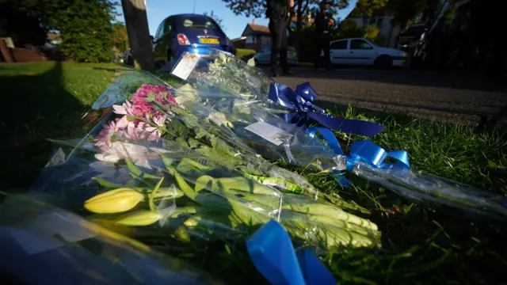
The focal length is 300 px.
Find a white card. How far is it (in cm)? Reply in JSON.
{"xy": [268, 132], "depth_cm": 52.2}
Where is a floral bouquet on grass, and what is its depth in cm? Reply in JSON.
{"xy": [190, 180], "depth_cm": 36.2}
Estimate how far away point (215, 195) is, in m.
0.35
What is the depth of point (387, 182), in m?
0.44
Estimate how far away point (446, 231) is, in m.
0.37
